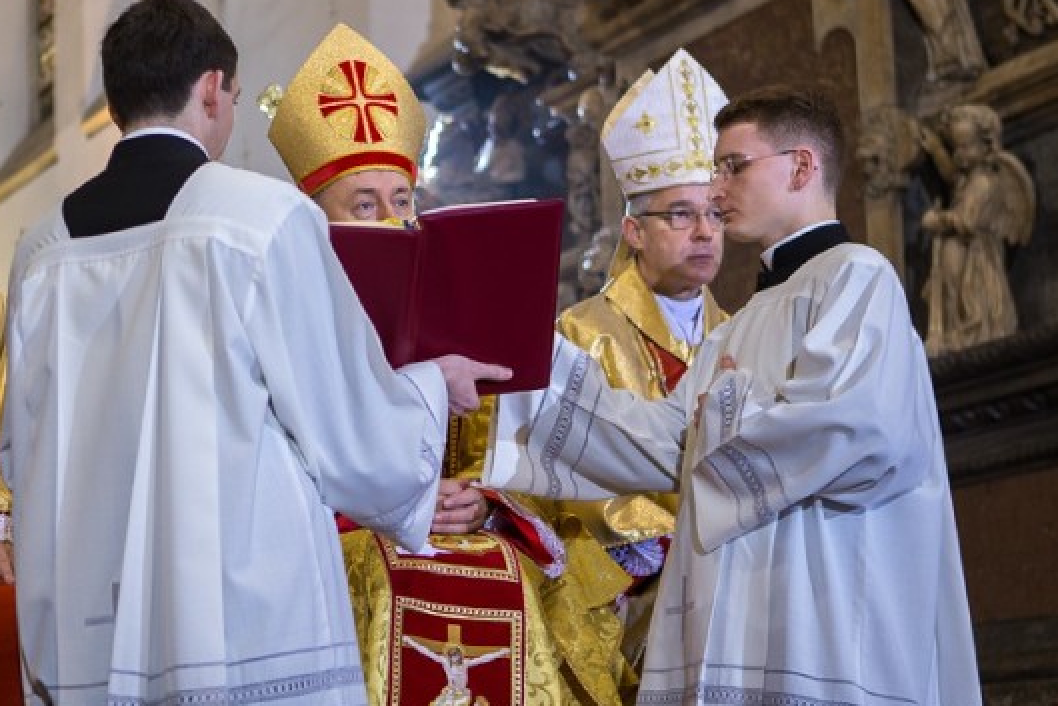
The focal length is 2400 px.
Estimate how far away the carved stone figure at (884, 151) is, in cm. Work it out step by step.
Opposite edges: (885, 106), (885, 194)
Actual span ~ 27.9 cm
Apparent span = 194 - 106 = 88 px
Depth = focal length * actual span / apparent span = 2400 * 27.9 / 88 = 760.9 cm
